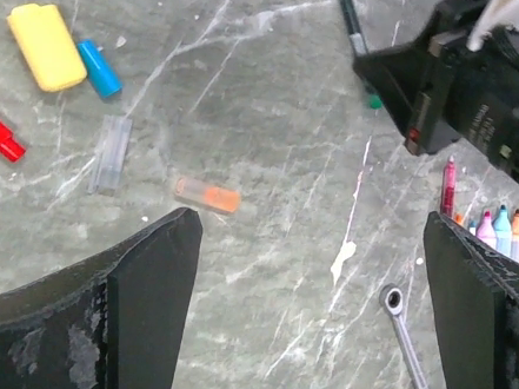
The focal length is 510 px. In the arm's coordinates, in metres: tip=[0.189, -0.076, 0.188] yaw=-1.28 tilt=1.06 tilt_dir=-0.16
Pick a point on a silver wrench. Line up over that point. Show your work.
Silver wrench: at (408, 351)
Spot straight below the gripper: (130, 190)
Error right in the picture ≈ 0.225 m
Error up in the picture ≈ -0.138 m
Picture right, in the arm's axes = (cos(yaw), sin(yaw)) = (cos(-1.28), sin(-1.28)) = (0.287, -0.958)
Picture up, in the arm's axes = (-sin(yaw), cos(yaw)) = (0.958, 0.287)
Move = error right × picture right + error up × picture up = 0.225 × (0.287, -0.958) + (-0.138) × (0.958, 0.287) = (-0.068, -0.255) m
Target = tip + move = (0.189, -0.076) + (-0.068, -0.255) = (0.121, -0.331) m
Length of the move = √((-0.068)² + (-0.255)²) = 0.264 m
Lined up before moving (within 0.02 m)? 0.264 ≥ 0.02, so no
